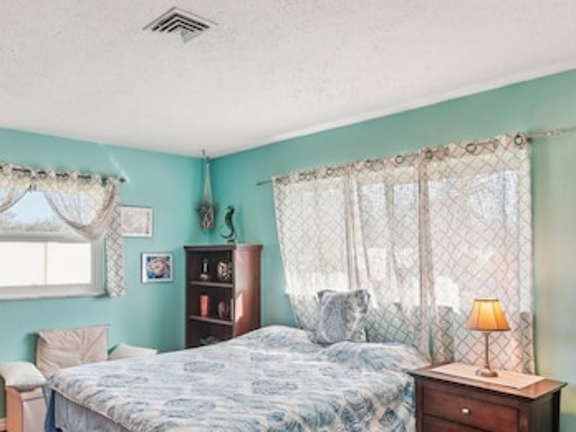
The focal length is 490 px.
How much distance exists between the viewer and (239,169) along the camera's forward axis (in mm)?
5110

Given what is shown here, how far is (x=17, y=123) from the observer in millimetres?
3713

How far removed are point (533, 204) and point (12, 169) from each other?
376 cm

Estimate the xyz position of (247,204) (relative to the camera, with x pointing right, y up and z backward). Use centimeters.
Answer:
(-43, 11, -500)

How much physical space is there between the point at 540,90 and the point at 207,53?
6.58 ft

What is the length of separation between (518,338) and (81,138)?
3.69 m

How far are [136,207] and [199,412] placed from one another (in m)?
2.83

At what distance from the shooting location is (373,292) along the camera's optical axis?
153 inches

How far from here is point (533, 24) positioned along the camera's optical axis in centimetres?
263

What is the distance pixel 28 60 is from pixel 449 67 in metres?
2.38

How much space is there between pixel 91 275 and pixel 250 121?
80.1 inches

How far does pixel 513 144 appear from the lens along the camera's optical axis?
10.9 feet

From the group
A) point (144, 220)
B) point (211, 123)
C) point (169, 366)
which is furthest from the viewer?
point (144, 220)

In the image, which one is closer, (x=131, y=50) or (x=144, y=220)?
(x=131, y=50)

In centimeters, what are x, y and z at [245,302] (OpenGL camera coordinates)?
(-42, -82, -460)

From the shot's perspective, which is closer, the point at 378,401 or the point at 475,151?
the point at 378,401

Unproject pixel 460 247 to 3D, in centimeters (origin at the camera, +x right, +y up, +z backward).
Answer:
(110, -22, -350)

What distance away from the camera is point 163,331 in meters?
4.84

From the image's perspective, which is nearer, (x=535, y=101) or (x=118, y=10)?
(x=118, y=10)

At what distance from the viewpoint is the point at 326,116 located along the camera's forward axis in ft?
13.3

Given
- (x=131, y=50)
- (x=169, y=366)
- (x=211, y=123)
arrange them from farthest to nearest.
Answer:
(x=211, y=123) > (x=169, y=366) > (x=131, y=50)

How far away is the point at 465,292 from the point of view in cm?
345

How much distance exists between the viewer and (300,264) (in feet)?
14.4
